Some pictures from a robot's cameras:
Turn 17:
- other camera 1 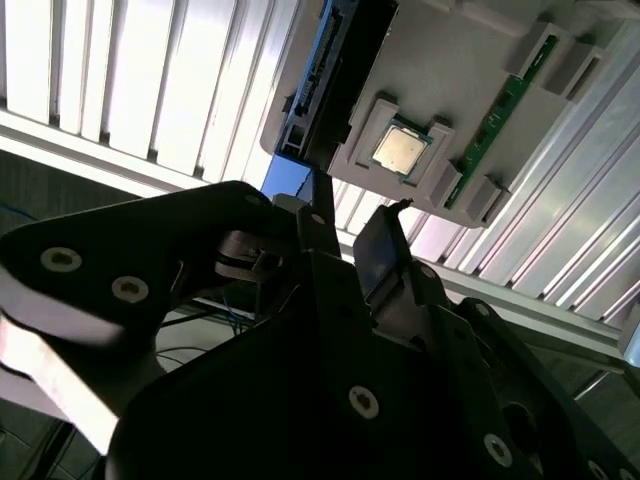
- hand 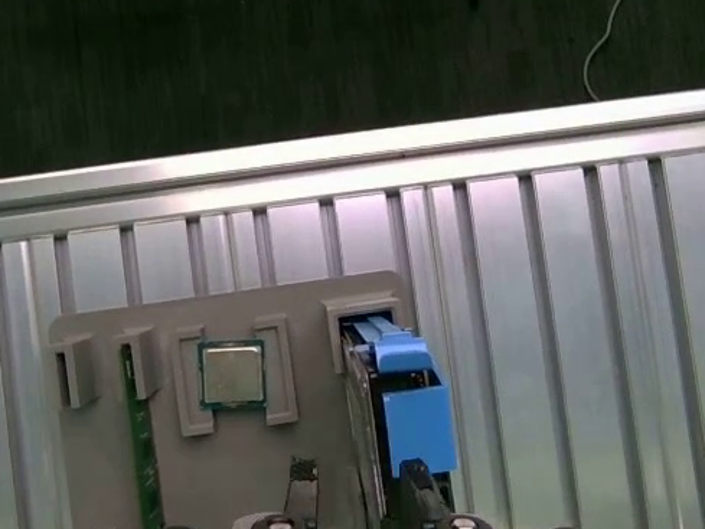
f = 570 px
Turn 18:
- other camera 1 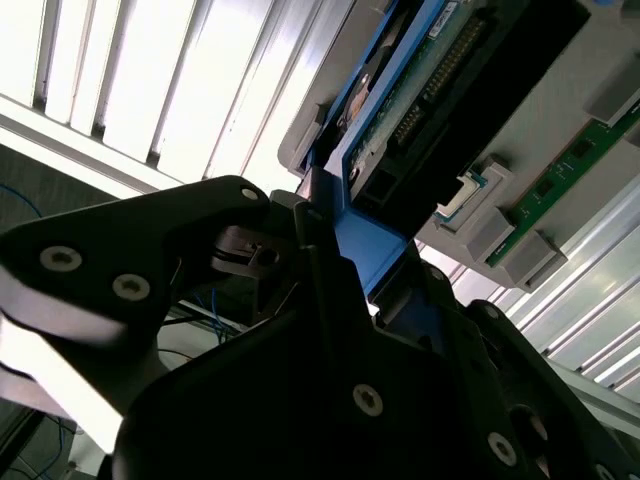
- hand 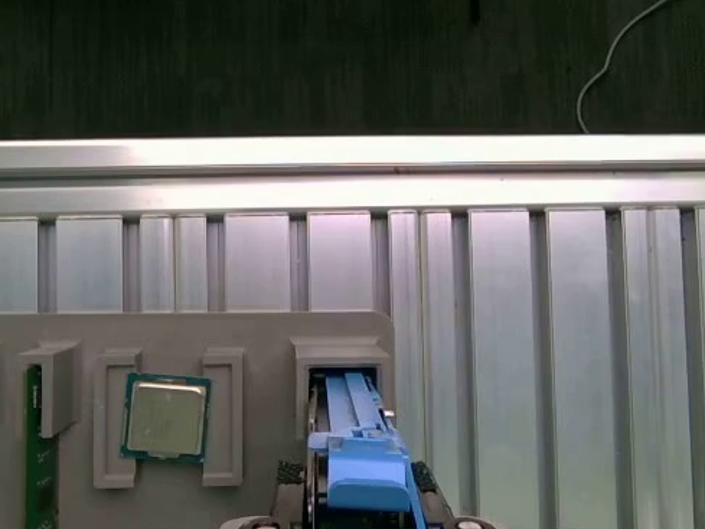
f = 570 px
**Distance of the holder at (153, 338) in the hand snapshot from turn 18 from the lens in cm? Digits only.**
25.8

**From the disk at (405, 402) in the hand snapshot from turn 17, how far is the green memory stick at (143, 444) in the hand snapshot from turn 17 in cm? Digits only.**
18.8

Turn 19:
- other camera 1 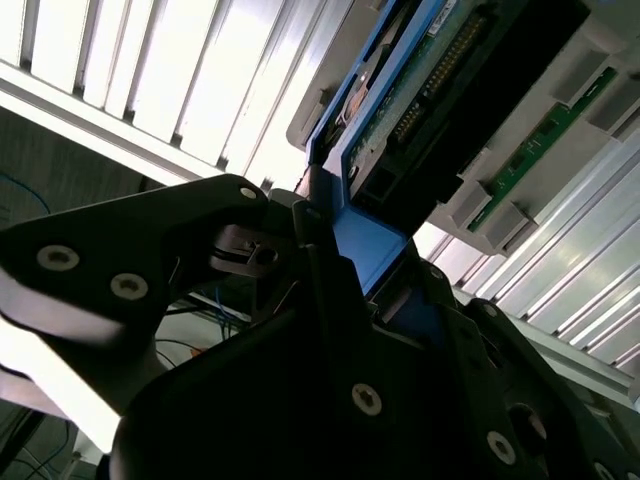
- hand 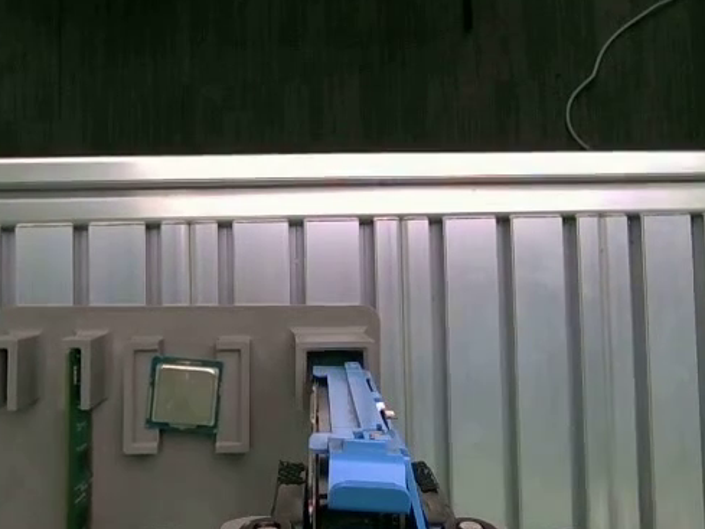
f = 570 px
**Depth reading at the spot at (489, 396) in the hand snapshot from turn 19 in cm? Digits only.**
33.1

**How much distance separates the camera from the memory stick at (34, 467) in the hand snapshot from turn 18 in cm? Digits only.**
23.3

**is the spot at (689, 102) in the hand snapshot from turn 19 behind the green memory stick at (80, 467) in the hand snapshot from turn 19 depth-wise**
yes

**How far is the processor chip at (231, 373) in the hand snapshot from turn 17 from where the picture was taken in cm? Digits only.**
31.0

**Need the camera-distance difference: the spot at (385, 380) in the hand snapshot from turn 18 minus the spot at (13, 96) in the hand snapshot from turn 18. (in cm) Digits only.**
-78.3

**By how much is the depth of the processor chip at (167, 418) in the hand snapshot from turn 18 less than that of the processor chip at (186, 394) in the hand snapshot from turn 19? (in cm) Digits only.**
4.5

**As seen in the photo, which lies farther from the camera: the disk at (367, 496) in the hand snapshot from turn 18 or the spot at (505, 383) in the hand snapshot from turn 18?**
spot at (505, 383) in the hand snapshot from turn 18

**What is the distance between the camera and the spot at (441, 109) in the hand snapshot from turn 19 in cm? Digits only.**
116.9

